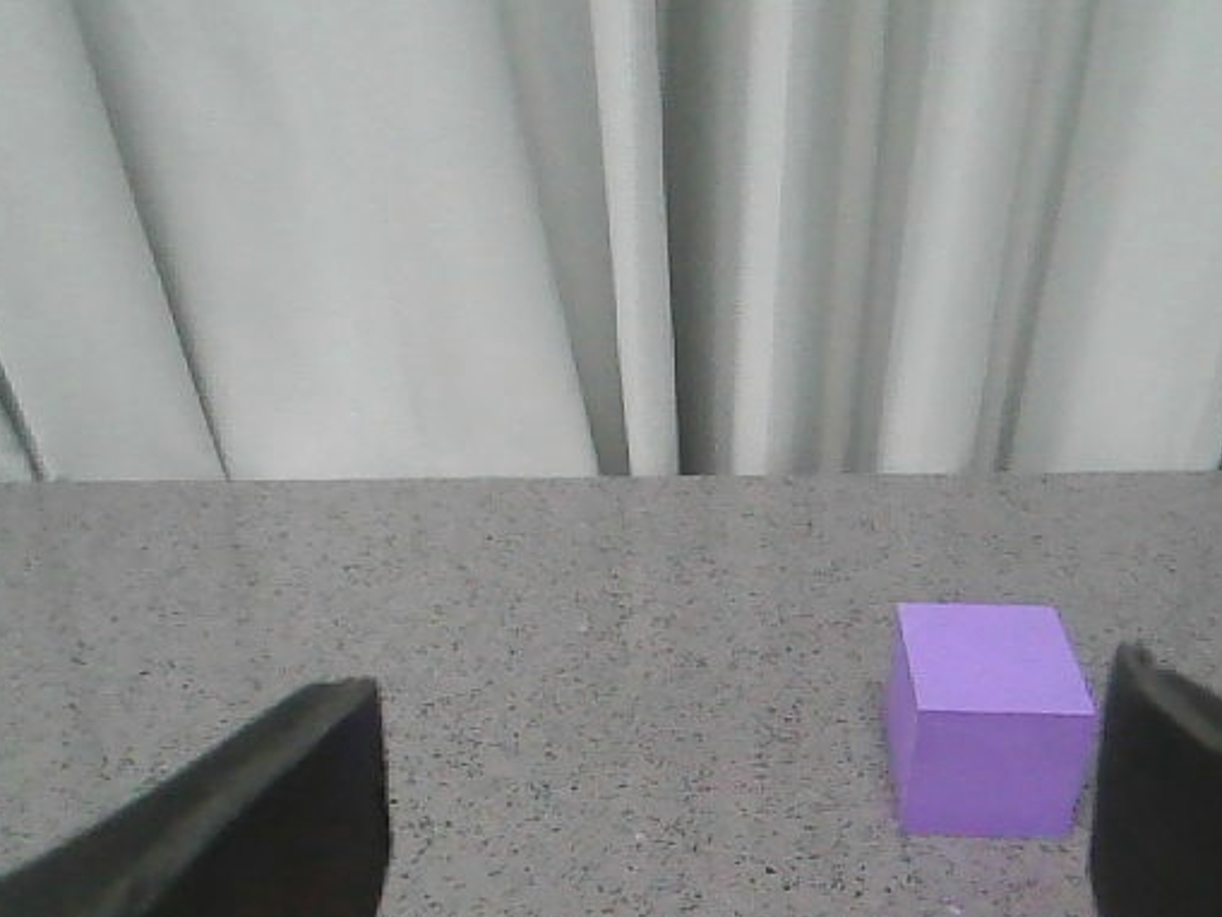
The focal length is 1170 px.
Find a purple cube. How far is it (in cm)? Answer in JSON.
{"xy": [987, 704], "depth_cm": 40.0}
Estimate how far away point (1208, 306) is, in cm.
61.4
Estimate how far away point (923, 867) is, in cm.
41.5
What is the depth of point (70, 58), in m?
0.521
